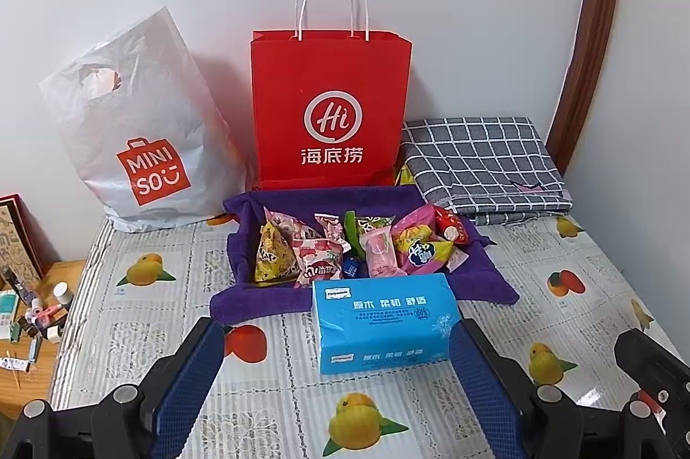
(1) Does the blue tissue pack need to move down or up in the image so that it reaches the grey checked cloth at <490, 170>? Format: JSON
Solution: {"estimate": "up"}
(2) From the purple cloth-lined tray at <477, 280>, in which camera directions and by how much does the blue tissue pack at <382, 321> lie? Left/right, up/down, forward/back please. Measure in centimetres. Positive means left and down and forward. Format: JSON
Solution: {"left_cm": 13.6, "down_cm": 2.5, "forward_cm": -8.5}
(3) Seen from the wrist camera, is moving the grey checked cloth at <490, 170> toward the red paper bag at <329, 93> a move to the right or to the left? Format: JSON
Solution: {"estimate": "left"}
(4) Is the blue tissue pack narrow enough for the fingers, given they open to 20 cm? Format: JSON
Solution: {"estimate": true}
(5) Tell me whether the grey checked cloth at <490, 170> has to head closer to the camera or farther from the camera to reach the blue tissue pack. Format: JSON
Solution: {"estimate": "closer"}
